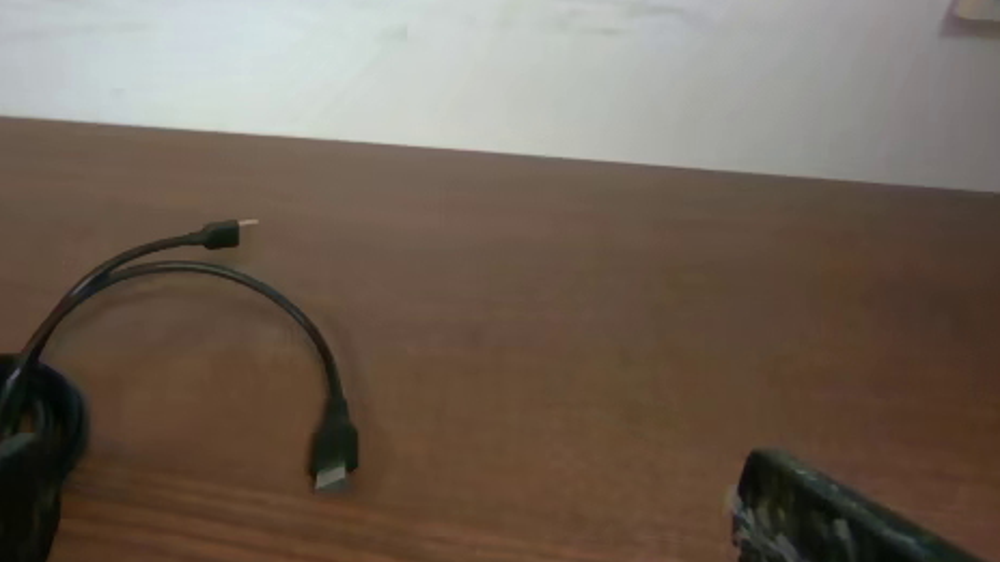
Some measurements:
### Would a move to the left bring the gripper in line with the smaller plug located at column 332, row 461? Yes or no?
yes

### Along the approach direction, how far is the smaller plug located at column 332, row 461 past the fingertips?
0.164 m

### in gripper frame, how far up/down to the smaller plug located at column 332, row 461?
down: 0.147 m

